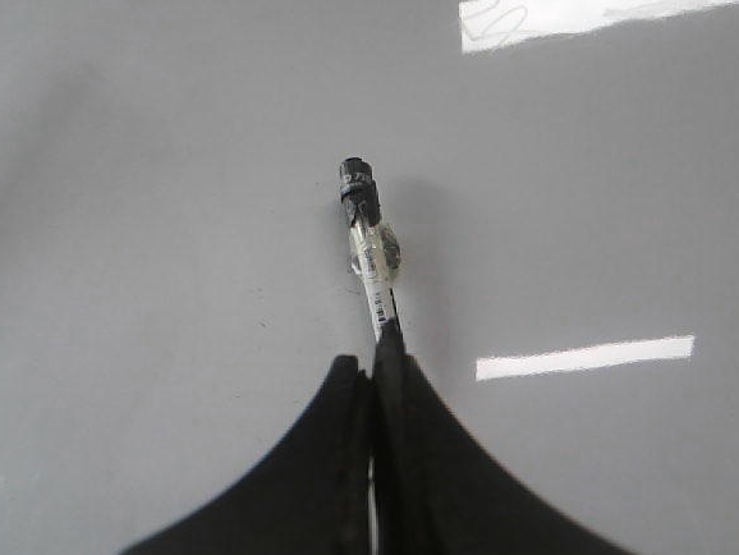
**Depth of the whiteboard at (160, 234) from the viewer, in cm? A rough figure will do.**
39

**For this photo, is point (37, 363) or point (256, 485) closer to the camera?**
point (256, 485)

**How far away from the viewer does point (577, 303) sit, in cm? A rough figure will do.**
36

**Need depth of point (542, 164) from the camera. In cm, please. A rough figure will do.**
38

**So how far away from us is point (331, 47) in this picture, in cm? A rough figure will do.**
41

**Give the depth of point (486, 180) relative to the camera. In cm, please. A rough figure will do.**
38

